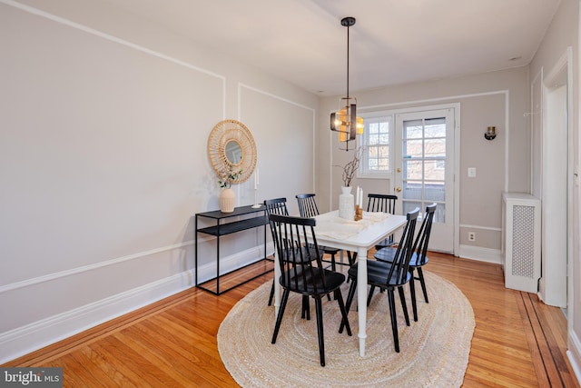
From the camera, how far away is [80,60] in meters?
2.30

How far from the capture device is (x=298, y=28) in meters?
2.82

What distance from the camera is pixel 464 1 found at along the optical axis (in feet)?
7.79

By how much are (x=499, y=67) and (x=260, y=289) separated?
13.1 ft

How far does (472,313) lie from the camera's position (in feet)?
8.53

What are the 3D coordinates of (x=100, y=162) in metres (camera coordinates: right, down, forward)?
(-1.52, -0.25, 2.44)

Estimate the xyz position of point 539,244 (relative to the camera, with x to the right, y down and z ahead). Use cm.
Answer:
(246, 50, 301)

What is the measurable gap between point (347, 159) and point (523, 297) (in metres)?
3.06

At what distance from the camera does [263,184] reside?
4.12 m

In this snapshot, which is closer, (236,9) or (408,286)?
(236,9)

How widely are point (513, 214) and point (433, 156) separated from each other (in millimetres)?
1536

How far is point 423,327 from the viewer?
2.36 m

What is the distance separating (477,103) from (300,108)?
97.7 inches

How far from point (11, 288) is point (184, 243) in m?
1.36

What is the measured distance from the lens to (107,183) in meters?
2.49

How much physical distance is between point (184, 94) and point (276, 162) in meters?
1.65

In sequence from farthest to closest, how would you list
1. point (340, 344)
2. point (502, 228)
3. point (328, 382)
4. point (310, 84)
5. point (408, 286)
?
point (310, 84), point (502, 228), point (408, 286), point (340, 344), point (328, 382)

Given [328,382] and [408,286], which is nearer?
[328,382]

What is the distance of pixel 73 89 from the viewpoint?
2.26 m

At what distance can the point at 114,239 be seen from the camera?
2557 millimetres

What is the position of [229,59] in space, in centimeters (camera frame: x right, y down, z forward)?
(-71, -156, 354)

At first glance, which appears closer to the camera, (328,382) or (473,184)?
(328,382)

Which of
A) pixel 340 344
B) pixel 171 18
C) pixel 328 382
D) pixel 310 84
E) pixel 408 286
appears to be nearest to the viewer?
pixel 328 382
